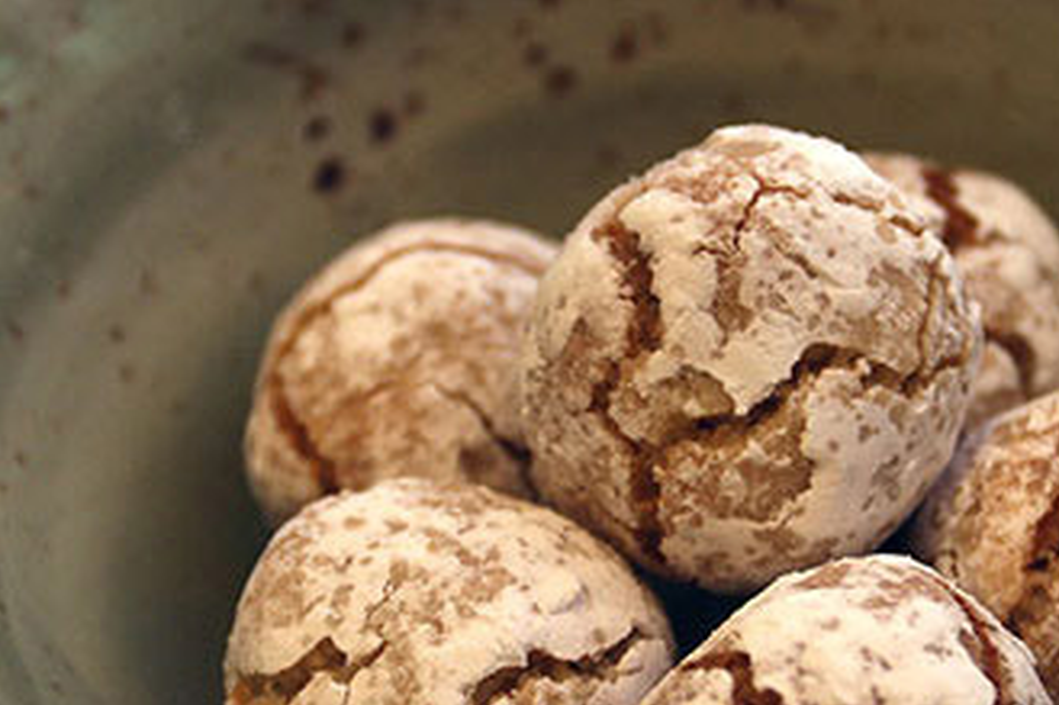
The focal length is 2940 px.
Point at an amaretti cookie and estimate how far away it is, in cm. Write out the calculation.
Location: (748, 362)
Opposite edges: (577, 519), (909, 204)
Span in the image = √((909 - 577)² + (519 - 204)²) = 458 px
Real span ≈ 3.7 cm
Distance from the camera = focal length · real span / span in the image = 2940 · 3.7 / 458 = 23.8 cm
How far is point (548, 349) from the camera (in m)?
0.241
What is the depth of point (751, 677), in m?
0.219
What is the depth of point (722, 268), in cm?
23.4
